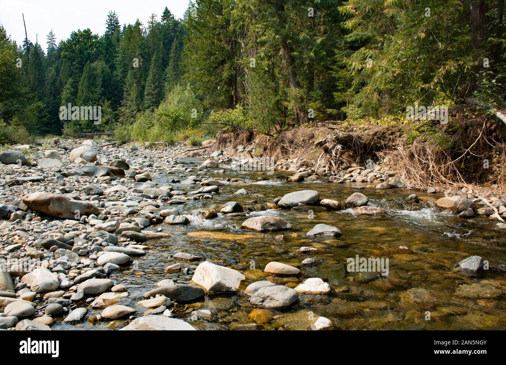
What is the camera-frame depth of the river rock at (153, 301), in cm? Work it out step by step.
Opposite edges: (135, 304), (170, 300)
True span across the line of sight ≈ 38.0 cm
Span in the image = √((170 - 135)² + (304 - 300)²) = 35 px
Focal length ≈ 330 px
Depth = focal length × true span / span in the image = 330 × 38.0 / 35 = 358.3 cm
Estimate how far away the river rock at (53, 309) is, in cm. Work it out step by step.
Opposite edges: (44, 309), (64, 309)
True span across the line of sight ≈ 19.4 cm
Span in the image = 64 - 44 = 20 px
Depth = focal length × true span / span in the image = 330 × 19.4 / 20 = 320.1 cm
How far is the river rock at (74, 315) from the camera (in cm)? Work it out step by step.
Opposite edges: (63, 321), (86, 309)
True span across the line of sight ≈ 25.4 cm
Span in the image = √((86 - 63)² + (321 - 309)²) = 26 px
Depth = focal length × true span / span in the image = 330 × 25.4 / 26 = 322.4 cm
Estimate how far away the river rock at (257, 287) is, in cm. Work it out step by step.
Opposite edges: (244, 292), (270, 281)
True span across the line of sight ≈ 33.3 cm
Span in the image = √((270 - 244)² + (292 - 281)²) = 28 px
Depth = focal length × true span / span in the image = 330 × 33.3 / 28 = 392.5 cm
